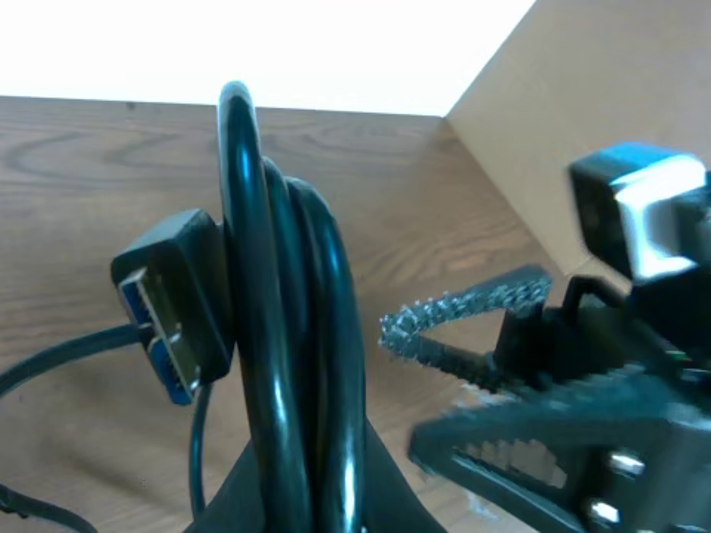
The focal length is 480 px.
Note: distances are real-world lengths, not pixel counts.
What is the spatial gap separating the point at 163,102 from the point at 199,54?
0.282ft

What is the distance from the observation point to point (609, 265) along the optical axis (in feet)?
0.614

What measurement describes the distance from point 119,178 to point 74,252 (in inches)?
4.61

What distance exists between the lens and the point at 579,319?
21.5 centimetres

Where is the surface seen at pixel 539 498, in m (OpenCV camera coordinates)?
(0.062, 0.078, 0.166)

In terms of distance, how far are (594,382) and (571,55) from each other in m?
0.839

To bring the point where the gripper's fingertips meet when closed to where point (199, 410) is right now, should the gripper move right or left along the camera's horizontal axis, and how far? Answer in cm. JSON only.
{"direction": "left", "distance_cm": 12.8}

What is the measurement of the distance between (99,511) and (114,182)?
0.346 meters

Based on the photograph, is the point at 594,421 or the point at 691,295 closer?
the point at 594,421

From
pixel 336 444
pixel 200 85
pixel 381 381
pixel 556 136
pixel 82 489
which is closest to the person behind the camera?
pixel 336 444

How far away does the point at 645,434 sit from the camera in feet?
0.473

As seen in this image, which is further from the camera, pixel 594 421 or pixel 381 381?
pixel 381 381

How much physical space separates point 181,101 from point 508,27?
603mm

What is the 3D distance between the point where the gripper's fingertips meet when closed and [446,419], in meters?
0.078

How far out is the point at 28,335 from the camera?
39.6 cm

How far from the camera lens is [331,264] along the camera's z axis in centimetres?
7.5

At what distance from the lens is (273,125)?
73.2 centimetres

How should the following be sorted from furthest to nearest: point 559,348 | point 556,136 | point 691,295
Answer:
point 556,136
point 559,348
point 691,295

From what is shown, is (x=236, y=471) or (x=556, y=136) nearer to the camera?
(x=236, y=471)

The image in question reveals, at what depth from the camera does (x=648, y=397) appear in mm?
151

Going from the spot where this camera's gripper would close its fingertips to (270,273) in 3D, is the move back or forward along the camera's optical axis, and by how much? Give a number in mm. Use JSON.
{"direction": "back", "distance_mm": 25}

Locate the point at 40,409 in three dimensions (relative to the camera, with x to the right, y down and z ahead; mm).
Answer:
(-256, 117, 370)

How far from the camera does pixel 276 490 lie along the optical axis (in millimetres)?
64

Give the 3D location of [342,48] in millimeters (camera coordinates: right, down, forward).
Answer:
(-21, -331, 729)

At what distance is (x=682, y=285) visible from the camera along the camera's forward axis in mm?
173

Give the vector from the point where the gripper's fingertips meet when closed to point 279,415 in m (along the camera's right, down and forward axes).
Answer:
(-0.002, -0.014, -0.030)

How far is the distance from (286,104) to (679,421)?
2.376 feet
